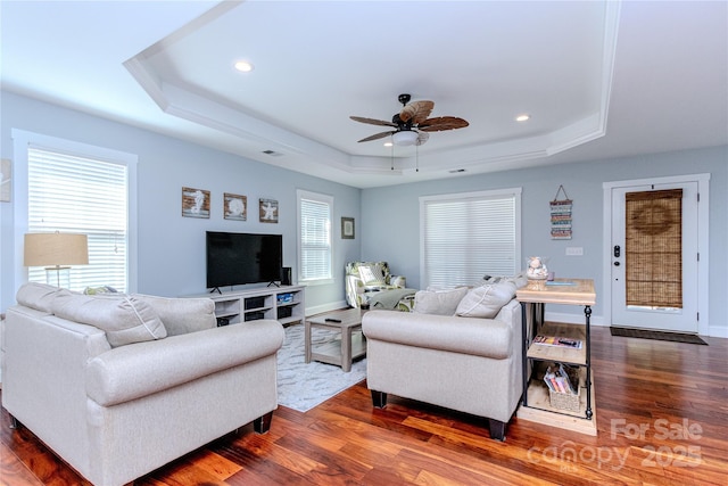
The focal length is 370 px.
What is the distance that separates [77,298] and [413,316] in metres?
1.84

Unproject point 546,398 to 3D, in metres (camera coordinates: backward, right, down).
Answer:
(-2.54, 1.25, 1.07)

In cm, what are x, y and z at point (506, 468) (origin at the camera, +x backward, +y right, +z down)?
(-188, 73, 115)

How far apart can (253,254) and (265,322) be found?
3.01 m

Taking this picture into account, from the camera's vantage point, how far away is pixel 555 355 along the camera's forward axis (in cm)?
240

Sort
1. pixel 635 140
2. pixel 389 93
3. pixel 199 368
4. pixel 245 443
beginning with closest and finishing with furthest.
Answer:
pixel 199 368
pixel 245 443
pixel 389 93
pixel 635 140

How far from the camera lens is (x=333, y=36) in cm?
257

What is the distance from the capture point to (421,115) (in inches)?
126

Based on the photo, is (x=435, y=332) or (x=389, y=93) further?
(x=389, y=93)

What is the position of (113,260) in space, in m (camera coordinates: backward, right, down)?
(-3.72, -2.52, 0.17)

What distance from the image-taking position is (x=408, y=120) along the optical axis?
3.30 meters

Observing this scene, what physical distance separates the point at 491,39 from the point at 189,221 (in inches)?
145

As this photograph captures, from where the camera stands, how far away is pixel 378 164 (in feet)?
20.0

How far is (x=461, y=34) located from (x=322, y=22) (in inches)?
37.5

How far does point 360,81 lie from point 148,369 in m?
2.74

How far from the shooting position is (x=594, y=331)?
15.9ft

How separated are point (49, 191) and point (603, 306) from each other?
6.53 meters

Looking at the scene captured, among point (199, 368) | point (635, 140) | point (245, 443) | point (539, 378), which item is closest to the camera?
point (199, 368)

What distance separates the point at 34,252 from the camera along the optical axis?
2.67m

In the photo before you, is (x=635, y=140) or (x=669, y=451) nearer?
(x=669, y=451)

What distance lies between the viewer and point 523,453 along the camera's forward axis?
2014 mm

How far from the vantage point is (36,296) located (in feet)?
7.11
